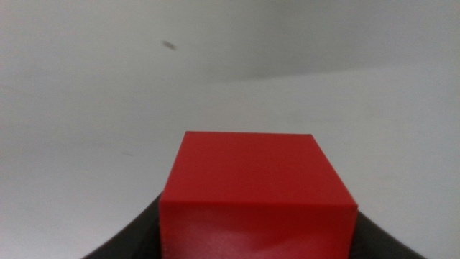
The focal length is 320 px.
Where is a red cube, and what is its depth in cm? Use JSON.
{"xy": [257, 202], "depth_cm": 8.3}
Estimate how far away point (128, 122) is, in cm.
18.8
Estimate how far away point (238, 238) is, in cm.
8.6
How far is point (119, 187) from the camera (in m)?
0.198
